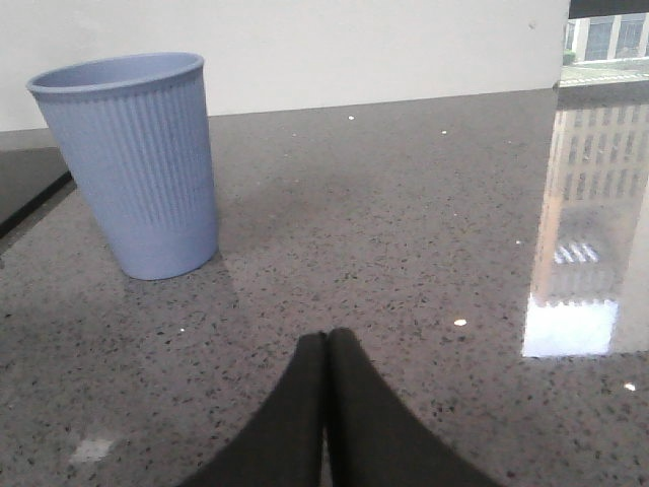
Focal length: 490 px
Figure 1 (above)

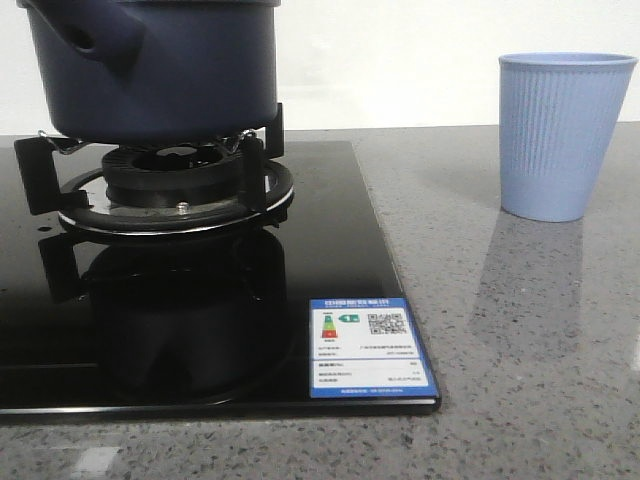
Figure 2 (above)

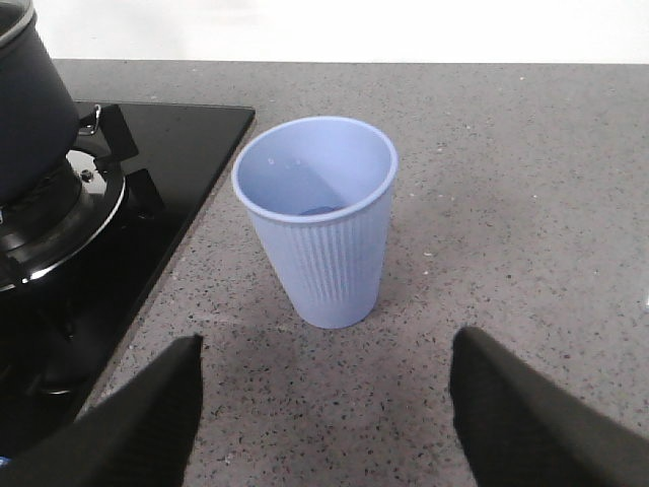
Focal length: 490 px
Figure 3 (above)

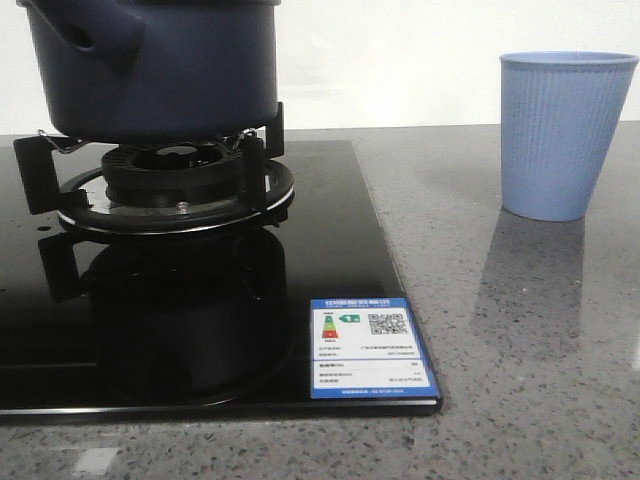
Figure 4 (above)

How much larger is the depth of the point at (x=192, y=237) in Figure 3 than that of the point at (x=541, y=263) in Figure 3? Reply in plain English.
About 53 mm further away.
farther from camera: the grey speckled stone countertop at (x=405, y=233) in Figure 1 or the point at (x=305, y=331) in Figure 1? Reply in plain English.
The farther one is the grey speckled stone countertop at (x=405, y=233) in Figure 1.
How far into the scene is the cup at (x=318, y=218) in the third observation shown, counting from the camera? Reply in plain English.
218 mm or so.
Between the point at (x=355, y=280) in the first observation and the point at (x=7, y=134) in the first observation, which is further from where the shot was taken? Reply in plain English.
The point at (x=7, y=134) in the first observation is farther.
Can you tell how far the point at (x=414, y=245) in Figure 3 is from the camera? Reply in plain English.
Around 343 mm.
